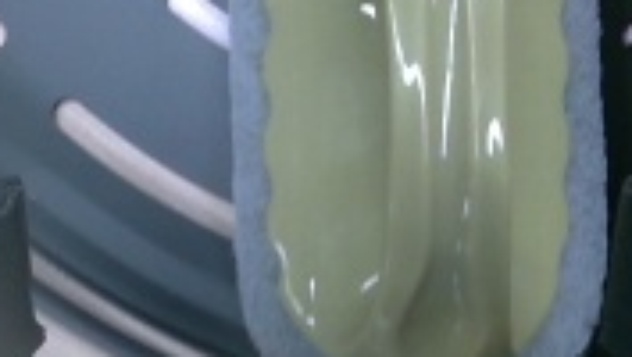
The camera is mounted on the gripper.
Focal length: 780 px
real distance the surface at (405, 23) to the surface at (44, 180): 9.9 centimeters
Distance (the surface at (83, 233), the surface at (294, 76)): 7.1 centimeters
depth gap the surface at (83, 233) vs the surface at (405, 23): 4.1 centimeters
sensor-to-surface at (291, 190) distance: 16.1 centimeters
the surface at (44, 180) depth (from camera): 19.0 centimeters
